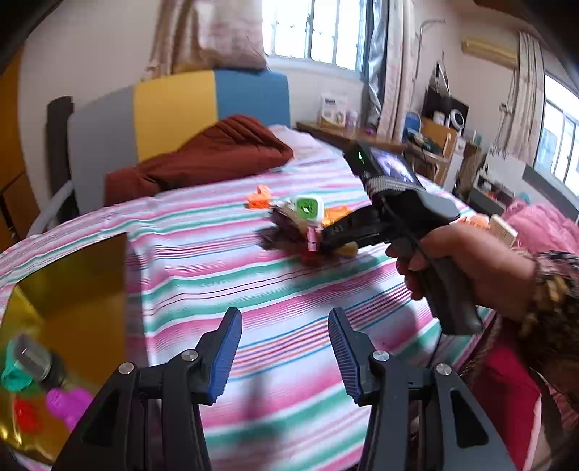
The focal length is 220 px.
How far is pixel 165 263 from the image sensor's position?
0.264 metres

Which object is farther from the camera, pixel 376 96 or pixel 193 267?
pixel 376 96

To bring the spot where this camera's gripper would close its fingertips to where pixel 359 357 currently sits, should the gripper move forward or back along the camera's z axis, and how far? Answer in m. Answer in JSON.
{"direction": "back", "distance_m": 0.053}

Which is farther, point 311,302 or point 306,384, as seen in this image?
point 311,302

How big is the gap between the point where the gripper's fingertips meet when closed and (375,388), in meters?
0.076

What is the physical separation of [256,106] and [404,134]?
1.335 meters

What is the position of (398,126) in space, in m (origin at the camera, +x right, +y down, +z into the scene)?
(0.888, -0.981, 1.364)

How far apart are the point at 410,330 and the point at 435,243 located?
123mm

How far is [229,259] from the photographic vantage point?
29.1cm

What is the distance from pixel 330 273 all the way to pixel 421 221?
14.9 centimetres

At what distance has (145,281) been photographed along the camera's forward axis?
25.1 cm

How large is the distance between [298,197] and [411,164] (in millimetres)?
1732

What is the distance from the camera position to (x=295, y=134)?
0.814 meters

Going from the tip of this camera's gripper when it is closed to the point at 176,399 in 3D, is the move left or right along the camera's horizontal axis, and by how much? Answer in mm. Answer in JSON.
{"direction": "left", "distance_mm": 33}

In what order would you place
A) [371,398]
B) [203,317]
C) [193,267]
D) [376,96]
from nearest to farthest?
1. [371,398]
2. [203,317]
3. [193,267]
4. [376,96]

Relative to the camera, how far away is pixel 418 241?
0.528ft

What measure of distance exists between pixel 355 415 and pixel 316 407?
3.7 centimetres

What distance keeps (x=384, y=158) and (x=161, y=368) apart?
9.80 inches

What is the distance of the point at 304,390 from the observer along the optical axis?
0.166 metres

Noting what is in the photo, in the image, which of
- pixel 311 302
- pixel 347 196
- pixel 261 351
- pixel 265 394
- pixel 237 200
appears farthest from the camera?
pixel 347 196

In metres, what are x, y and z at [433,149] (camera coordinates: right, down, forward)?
(1.223, -0.850, 1.381)

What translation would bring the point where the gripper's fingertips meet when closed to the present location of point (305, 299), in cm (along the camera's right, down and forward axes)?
(2.4, 1.8, 11.8)

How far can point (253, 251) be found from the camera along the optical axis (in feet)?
1.012

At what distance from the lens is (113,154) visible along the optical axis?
0.684 m

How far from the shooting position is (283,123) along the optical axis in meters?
0.983

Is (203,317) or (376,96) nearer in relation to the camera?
(203,317)

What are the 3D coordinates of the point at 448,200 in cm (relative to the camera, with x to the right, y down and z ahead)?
(15.6, -5.0, 16.5)
